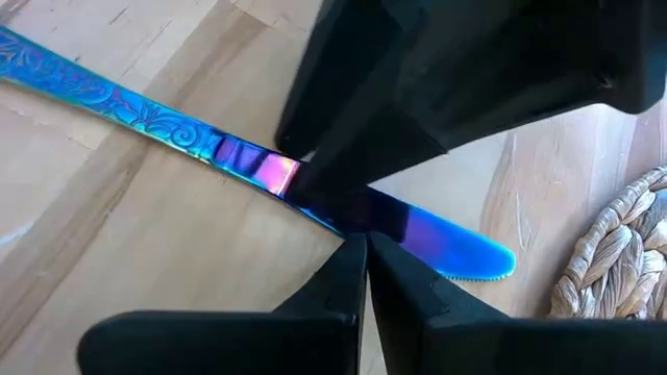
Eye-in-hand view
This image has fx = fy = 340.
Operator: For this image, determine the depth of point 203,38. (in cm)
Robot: About 11.1 centimeters.
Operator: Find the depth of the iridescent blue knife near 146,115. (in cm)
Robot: About 9.9 centimeters.
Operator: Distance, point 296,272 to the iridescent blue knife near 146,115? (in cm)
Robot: About 6.5 centimeters.
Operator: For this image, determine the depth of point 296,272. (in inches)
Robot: About 4.0 inches.
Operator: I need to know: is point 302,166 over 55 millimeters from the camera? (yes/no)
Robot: Yes.
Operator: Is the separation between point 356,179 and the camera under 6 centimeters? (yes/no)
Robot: No.
